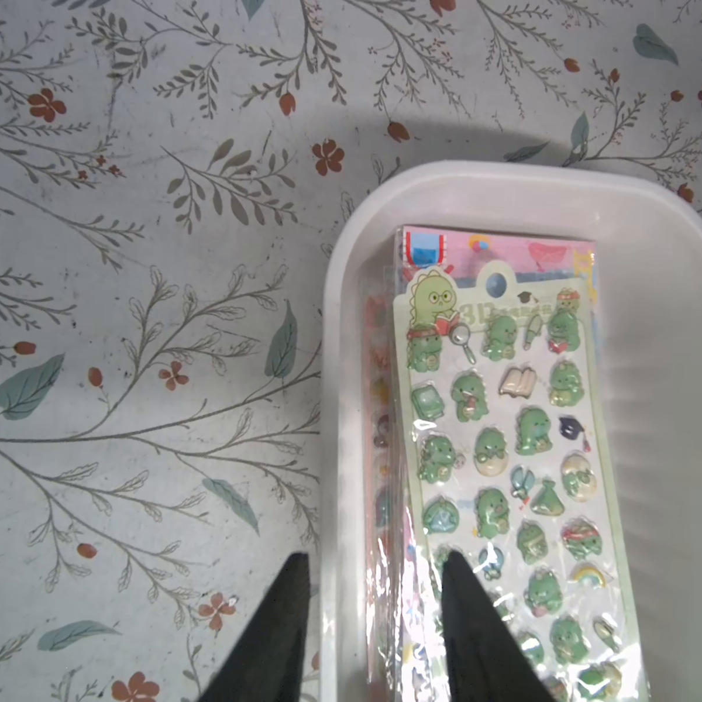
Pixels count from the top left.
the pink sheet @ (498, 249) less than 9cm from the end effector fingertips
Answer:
no
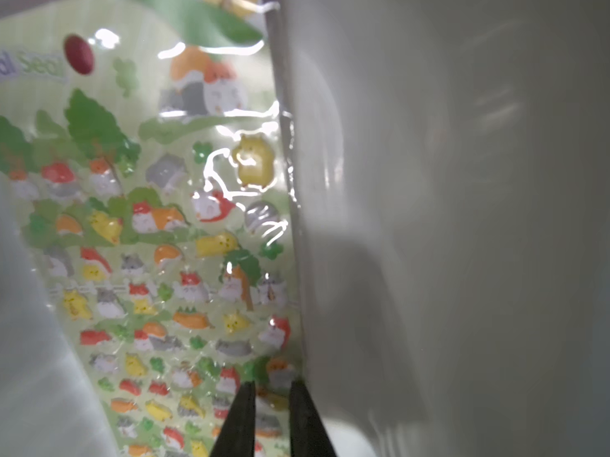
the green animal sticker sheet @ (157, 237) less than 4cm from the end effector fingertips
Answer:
no
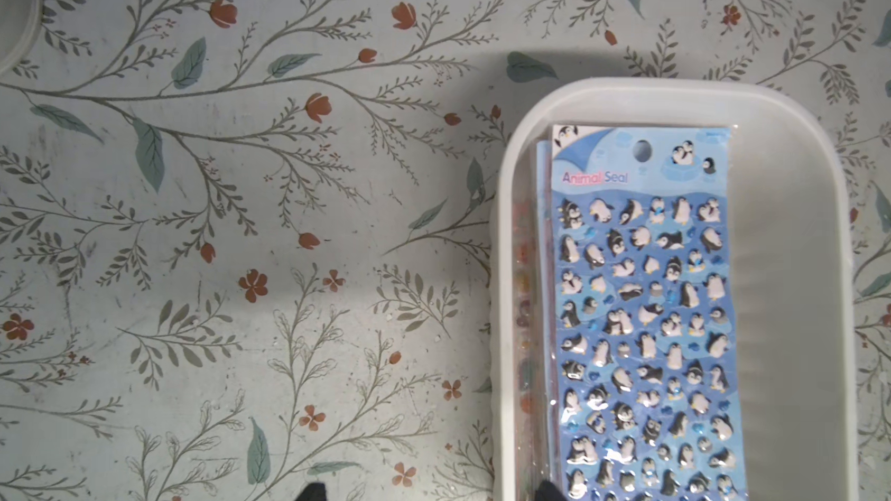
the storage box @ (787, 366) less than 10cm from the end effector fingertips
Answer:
no
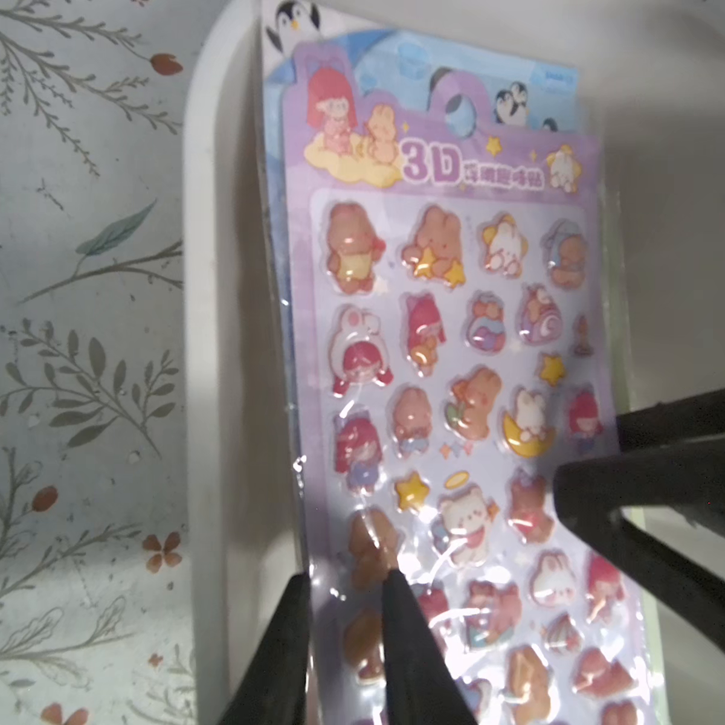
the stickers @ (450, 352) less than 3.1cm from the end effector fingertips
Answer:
no
